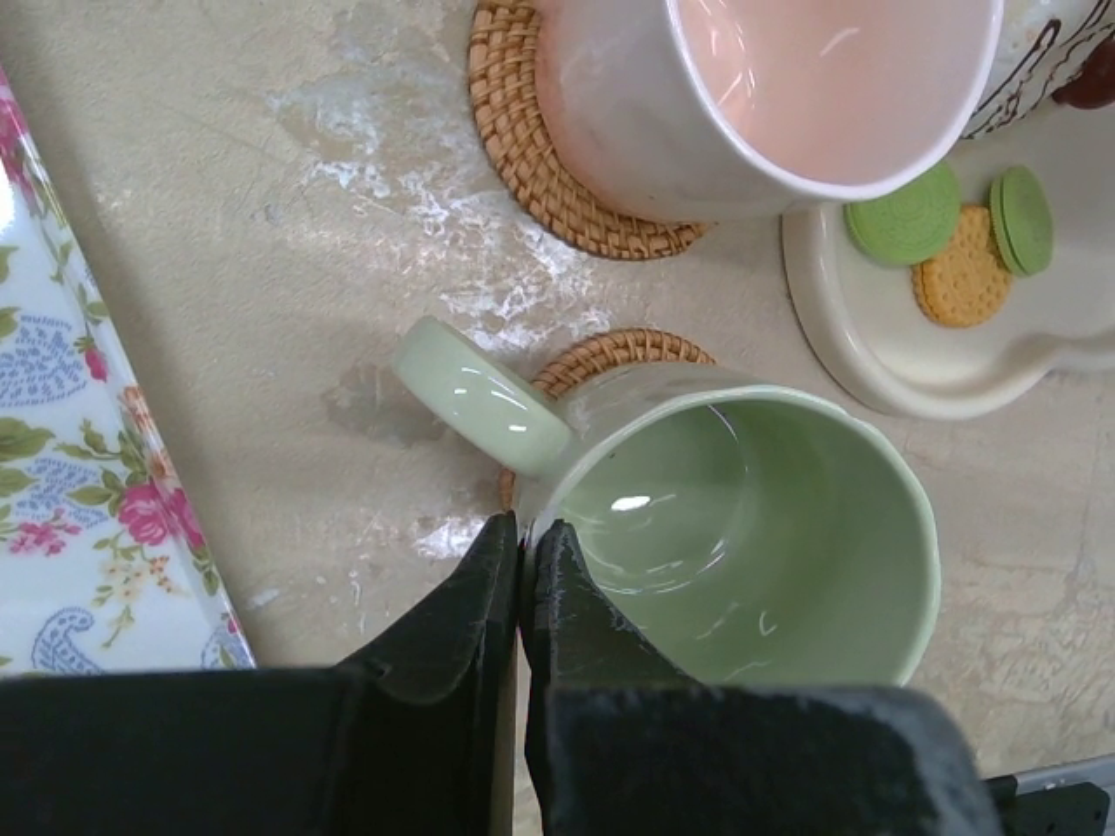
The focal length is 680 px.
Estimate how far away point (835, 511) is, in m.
0.165
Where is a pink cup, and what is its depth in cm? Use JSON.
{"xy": [845, 129], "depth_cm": 17.8}
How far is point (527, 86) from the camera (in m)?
0.208
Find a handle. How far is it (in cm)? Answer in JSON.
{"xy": [478, 396], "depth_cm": 13.3}
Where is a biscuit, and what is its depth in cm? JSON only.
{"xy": [962, 286], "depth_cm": 27.0}
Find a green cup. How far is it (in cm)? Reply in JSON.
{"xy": [753, 523], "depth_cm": 19.5}
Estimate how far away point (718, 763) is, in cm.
3.0
